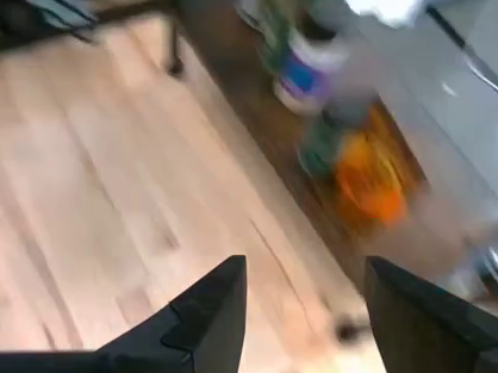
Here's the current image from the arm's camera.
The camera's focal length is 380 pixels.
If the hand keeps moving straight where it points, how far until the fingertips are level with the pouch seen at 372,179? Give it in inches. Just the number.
8.5
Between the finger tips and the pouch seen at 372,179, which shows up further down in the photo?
the finger tips
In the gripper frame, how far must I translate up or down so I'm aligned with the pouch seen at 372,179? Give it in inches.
down 1.5
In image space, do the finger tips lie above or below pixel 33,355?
above
